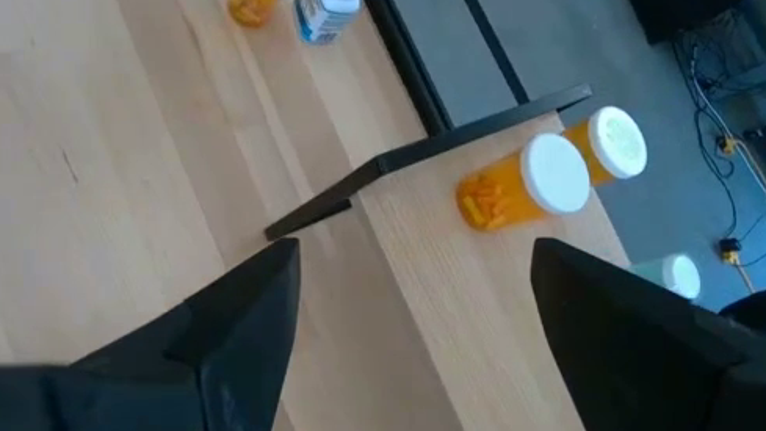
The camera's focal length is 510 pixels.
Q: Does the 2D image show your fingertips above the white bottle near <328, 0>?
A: No.
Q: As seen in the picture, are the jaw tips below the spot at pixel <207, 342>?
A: No.
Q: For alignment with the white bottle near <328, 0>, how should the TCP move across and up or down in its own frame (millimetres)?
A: Move the gripper 42 millimetres to the left and 45 millimetres up.
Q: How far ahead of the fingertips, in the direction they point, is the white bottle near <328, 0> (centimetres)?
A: Roughly 36.8 centimetres.
